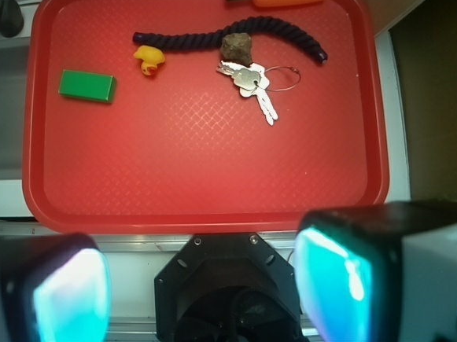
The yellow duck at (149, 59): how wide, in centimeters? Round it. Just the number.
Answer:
3
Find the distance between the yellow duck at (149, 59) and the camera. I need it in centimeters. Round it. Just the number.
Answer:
28
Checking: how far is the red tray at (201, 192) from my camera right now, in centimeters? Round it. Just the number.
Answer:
29
